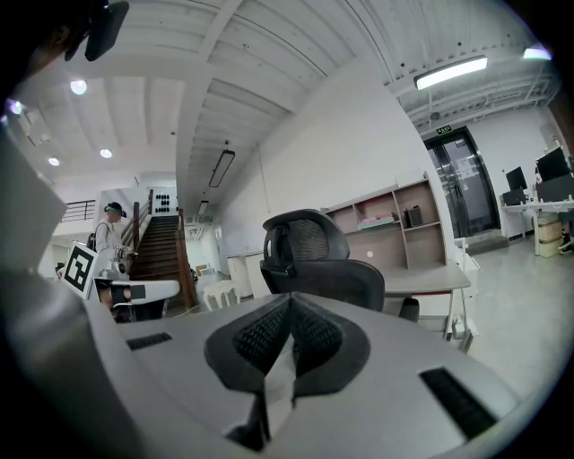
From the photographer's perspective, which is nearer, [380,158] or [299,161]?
[380,158]

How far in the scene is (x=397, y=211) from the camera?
0.805 metres

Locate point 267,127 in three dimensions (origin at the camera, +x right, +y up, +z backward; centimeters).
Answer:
(-32.4, 142.3, -168.7)

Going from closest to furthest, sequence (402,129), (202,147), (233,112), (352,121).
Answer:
(402,129)
(352,121)
(233,112)
(202,147)

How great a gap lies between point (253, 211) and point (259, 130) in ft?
4.253

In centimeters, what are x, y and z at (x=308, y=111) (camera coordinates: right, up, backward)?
(22.2, 136.1, -131.4)

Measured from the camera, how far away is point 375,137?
34.21 inches

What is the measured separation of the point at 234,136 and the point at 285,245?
2.050 metres

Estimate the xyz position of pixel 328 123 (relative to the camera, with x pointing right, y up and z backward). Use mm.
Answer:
(391, 1052, -1158)

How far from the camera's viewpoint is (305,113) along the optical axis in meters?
1.357

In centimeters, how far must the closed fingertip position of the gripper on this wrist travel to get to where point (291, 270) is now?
25.6

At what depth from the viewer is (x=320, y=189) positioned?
52.37 inches

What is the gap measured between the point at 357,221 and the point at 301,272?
86.9 centimetres

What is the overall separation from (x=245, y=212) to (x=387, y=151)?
7.775 ft

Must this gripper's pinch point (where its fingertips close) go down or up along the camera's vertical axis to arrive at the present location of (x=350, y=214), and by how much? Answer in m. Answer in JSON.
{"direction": "up", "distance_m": 0.154}

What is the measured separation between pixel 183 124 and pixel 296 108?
1.352 m

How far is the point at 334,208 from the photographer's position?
1.214 meters

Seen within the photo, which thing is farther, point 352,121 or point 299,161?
point 299,161

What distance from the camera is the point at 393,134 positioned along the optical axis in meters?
0.760

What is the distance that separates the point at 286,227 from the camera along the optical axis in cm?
40.3

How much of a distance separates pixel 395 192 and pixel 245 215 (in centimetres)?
237.8

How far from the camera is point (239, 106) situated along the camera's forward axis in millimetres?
1249

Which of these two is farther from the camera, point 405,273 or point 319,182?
point 319,182

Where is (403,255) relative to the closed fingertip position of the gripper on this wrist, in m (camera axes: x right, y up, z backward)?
(0.844, -0.166, -0.717)

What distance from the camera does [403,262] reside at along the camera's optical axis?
82.3cm

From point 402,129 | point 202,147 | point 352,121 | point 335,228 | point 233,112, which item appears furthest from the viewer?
point 202,147

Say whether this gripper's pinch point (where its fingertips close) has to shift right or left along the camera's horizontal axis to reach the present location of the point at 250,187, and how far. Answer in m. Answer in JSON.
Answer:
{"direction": "left", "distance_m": 0.706}
